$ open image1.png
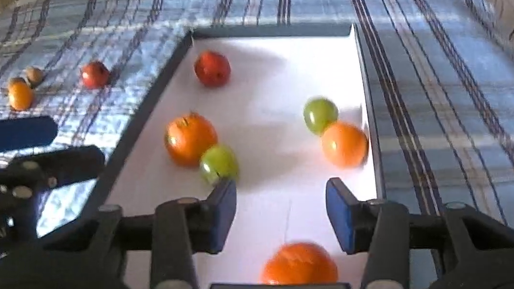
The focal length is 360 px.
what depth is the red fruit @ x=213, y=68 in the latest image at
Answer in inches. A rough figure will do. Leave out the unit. 13
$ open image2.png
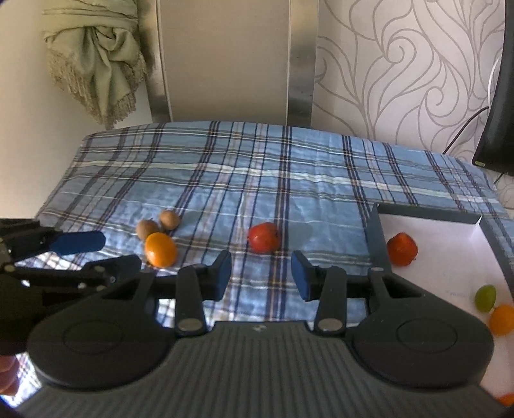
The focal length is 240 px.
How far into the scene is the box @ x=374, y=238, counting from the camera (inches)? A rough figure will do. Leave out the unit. 9
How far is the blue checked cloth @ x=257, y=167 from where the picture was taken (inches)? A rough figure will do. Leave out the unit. 14
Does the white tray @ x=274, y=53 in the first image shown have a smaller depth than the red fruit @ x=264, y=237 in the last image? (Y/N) N
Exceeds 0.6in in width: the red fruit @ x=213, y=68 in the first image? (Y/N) Y
